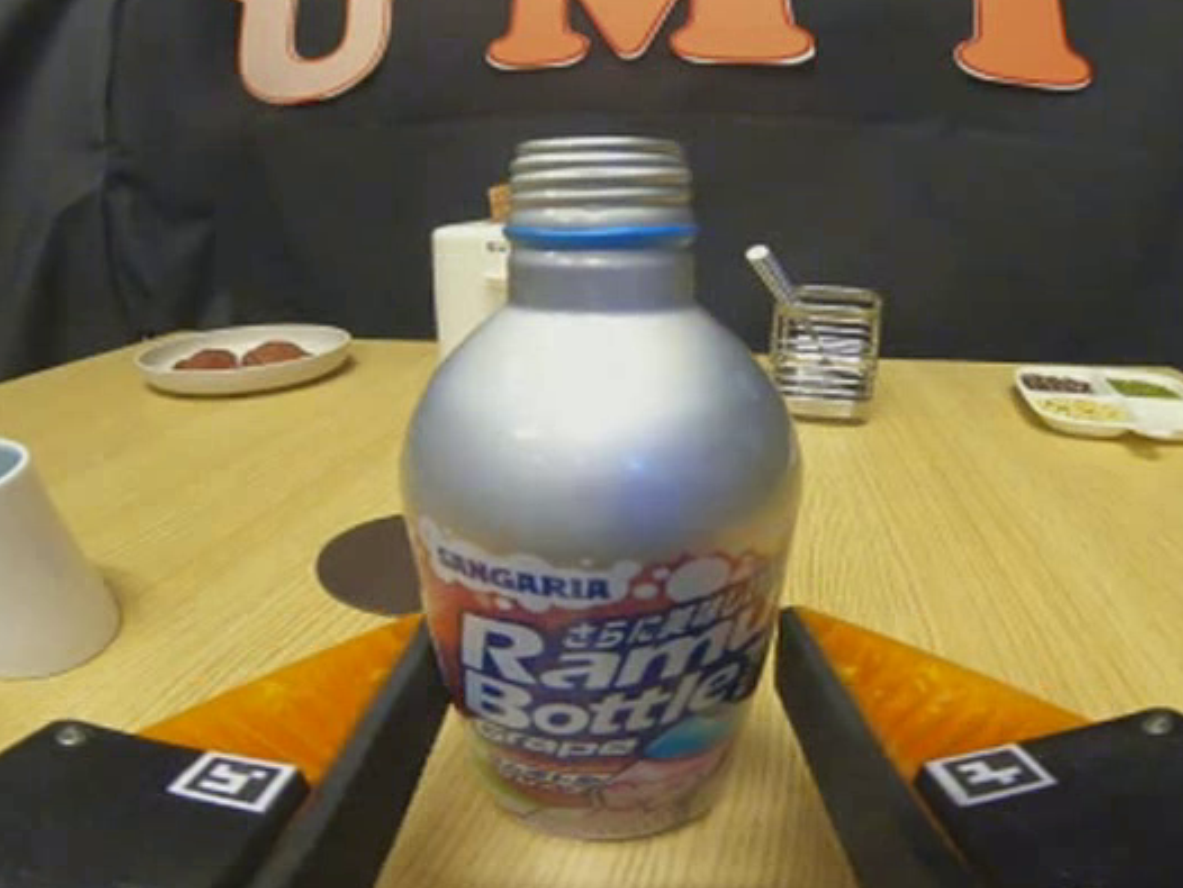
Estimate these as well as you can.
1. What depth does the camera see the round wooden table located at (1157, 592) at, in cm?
Around 23 centimeters.
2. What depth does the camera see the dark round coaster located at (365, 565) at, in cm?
Around 28 centimeters.
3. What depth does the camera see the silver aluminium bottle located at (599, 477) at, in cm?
Around 10 centimeters.
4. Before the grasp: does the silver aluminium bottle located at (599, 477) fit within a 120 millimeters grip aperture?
Yes
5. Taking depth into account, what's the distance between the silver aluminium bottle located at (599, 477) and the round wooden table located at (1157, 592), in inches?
Close to 11 inches.
